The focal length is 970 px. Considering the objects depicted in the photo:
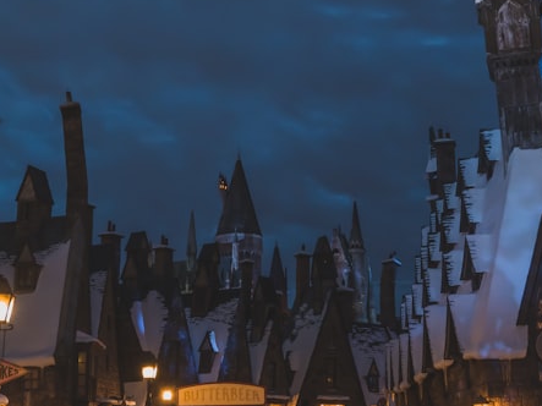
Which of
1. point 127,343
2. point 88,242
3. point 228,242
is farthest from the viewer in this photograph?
point 228,242

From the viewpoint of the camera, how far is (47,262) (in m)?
33.5

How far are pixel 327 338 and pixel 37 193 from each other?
27.1 m

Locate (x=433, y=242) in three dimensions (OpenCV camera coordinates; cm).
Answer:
(857, 209, 5143)

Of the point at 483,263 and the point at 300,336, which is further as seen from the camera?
the point at 300,336

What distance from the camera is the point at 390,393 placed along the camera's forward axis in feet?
179

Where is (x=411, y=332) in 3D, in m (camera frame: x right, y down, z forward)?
(7.04, 6.46, 48.92)

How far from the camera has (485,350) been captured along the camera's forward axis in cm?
3541

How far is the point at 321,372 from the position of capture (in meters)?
56.6

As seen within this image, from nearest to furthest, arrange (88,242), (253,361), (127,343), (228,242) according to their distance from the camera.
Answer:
(88,242), (127,343), (253,361), (228,242)

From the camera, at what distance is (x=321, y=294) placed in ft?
194

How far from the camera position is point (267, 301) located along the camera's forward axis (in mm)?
60896

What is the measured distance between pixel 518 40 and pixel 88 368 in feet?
82.7

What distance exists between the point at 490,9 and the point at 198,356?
79.8 ft

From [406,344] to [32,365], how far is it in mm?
23815

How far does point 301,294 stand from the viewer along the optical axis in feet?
202

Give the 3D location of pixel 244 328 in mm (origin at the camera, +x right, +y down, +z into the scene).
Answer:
(-1511, 7029, 54707)

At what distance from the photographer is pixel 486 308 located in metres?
36.6

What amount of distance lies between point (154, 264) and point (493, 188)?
64.8 feet

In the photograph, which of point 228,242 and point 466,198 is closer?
point 466,198

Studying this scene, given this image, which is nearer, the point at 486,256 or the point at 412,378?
the point at 486,256

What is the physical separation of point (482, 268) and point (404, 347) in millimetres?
12538

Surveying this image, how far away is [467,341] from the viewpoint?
36.8m
